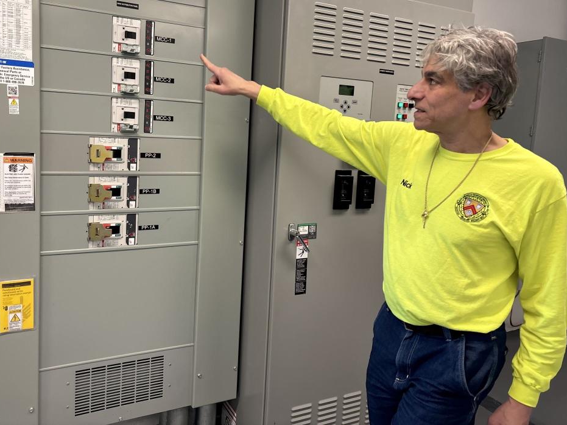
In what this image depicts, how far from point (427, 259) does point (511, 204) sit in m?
0.27

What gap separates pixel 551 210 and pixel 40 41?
168 cm

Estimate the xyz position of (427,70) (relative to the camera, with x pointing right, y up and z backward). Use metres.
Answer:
(0.39, 0.38, -1.43)

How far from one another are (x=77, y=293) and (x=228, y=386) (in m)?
0.81

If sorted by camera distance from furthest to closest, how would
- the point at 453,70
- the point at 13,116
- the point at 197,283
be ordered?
the point at 197,283
the point at 13,116
the point at 453,70

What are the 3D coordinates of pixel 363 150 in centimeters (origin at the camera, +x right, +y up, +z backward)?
(27, 21, -179)

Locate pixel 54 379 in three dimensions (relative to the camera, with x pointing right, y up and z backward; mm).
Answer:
(-881, -643, -2044)

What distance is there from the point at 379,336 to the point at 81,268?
45.0 inches

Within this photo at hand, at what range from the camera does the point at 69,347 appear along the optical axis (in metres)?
2.05

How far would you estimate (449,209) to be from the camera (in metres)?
1.44

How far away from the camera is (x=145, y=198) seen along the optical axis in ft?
6.86

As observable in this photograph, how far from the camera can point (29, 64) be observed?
5.89 ft

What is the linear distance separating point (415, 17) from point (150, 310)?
1.66 meters

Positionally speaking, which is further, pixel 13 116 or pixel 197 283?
pixel 197 283

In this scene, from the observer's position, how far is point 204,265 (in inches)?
87.9

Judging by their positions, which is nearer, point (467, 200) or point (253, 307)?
point (467, 200)

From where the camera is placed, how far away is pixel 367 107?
223 cm

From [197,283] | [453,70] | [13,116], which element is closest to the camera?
[453,70]

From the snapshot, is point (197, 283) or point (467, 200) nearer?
point (467, 200)

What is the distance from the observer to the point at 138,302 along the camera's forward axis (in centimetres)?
216

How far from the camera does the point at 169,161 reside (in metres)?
2.11

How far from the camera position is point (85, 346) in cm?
208

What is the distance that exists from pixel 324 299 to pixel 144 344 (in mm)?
777
